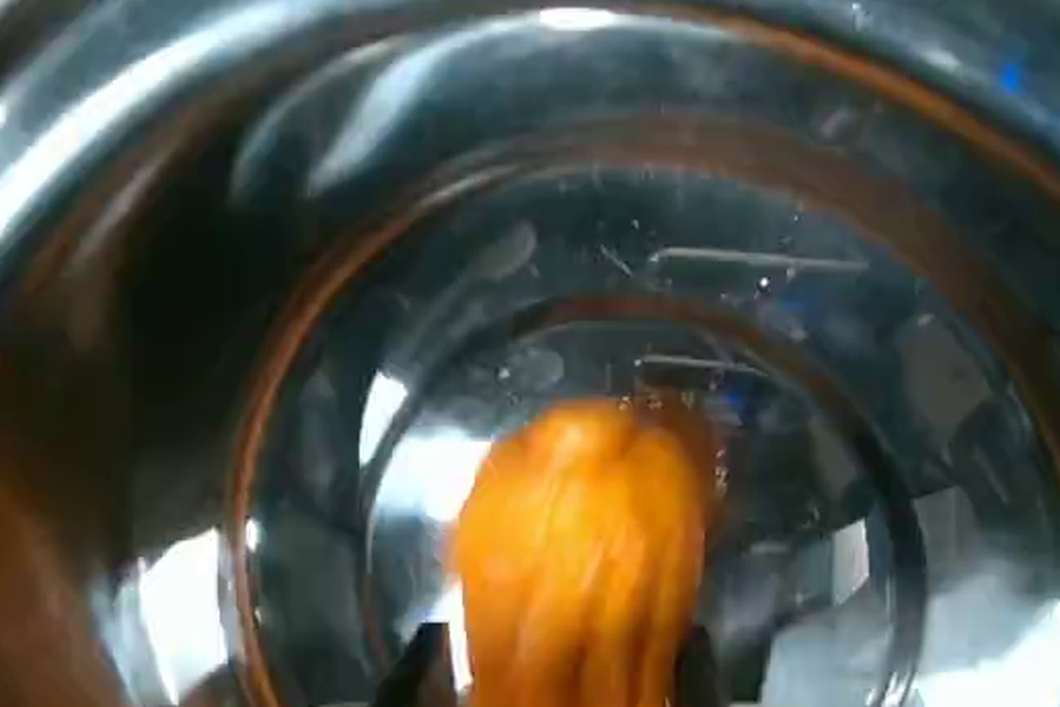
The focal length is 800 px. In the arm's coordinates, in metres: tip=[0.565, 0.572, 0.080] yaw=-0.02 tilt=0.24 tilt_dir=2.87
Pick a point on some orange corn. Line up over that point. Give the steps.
Orange corn: at (565, 562)
Where the gripper would land: (565, 658)
Error right in the picture ≈ 0.007 m
Error up in the picture ≈ 0.026 m
Picture right, in the arm's axes = (cos(yaw), sin(yaw)) = (cos(-0.02), sin(-0.02)) = (1.000, -0.020)
Picture up, in the arm's axes = (-sin(yaw), cos(yaw)) = (0.020, 1.000)
Move = error right × picture right + error up × picture up = 0.007 × (1.000, -0.020) + 0.026 × (0.020, 1.000) = (0.008, 0.026) m
New position = tip + move = (0.565, 0.572) + (0.008, 0.026) = (0.573, 0.598) m
Distance to move = √(0.008² + 0.026²) = 0.027 m
Lined up before the move (within 0.02 m)? 0.027 ≥ 0.02, so no
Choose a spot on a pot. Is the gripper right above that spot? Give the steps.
Pot: at (935, 194)
Where the gripper would land: (565, 658)
Error right in the picture ≈ 0.074 m
Error up in the picture ≈ 0.093 m
Picture right, in the arm's axes = (cos(yaw), sin(yaw)) = (cos(-0.02), sin(-0.02)) = (1.000, -0.020)
Picture up, in the arm's axes = (-sin(yaw), cos(yaw)) = (0.020, 1.000)
Move = error right × picture right + error up × picture up = 0.074 × (1.000, -0.020) + 0.093 × (0.020, 1.000) = (0.076, 0.092) m
New position = tip + move = (0.565, 0.572) + (0.076, 0.092) = (0.641, 0.664) m
Distance to move = √(0.076² + 0.092²) = 0.119 m
Lined up (within 0.02 m)? 0.119 ≥ 0.02, so no
